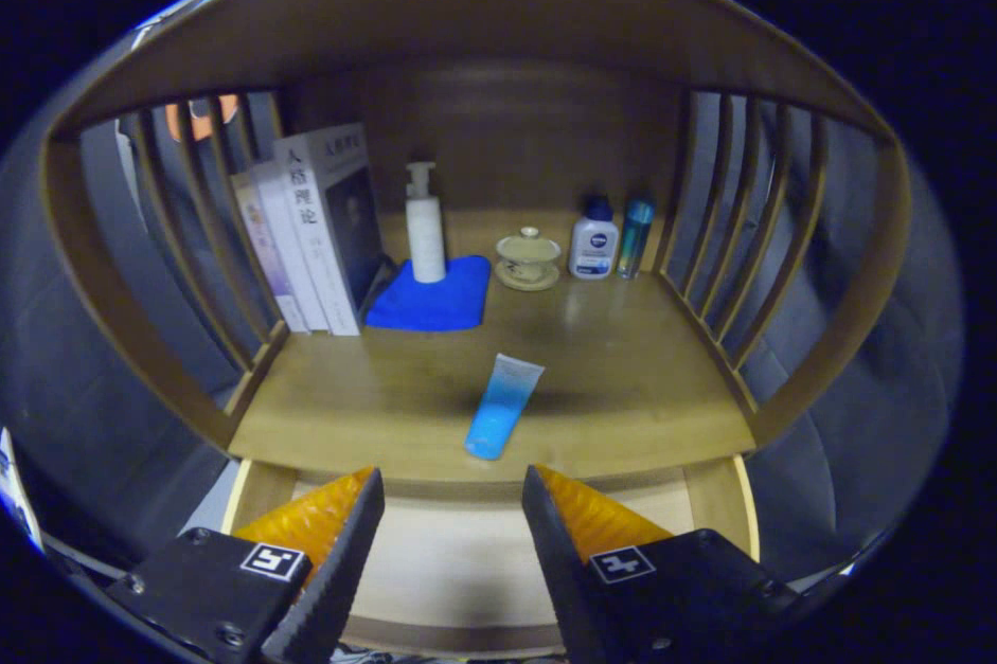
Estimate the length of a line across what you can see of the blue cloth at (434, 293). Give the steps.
Real size ≈ 12.9 cm
Edge pixels: (381, 293), (485, 293)
Size in pixels = 485 - 381 = 104 px
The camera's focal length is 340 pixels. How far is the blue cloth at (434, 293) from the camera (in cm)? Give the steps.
Depth = focal length · real size / size in pixels = 340 · 12.9 / 104 = 42.2 cm
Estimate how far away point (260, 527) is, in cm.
8.0
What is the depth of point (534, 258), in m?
0.396
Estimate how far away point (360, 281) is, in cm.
38.6
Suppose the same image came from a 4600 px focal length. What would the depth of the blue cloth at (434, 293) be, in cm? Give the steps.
Depth = focal length · real size / size in pixels = 4600 · 12.9 / 104 = 570.6 cm
